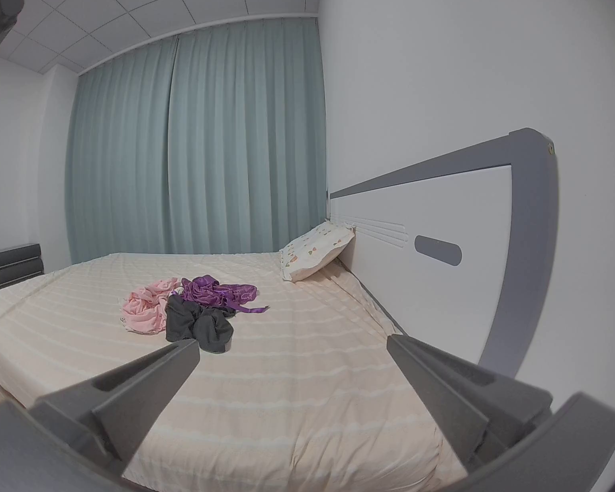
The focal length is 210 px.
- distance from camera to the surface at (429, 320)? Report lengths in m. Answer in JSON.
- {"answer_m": 0.407}
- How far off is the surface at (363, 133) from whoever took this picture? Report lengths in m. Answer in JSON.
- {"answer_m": 0.809}
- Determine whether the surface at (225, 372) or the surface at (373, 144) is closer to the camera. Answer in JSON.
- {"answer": "surface at (225, 372)"}
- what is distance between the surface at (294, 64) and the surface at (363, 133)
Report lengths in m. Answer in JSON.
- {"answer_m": 1.588}
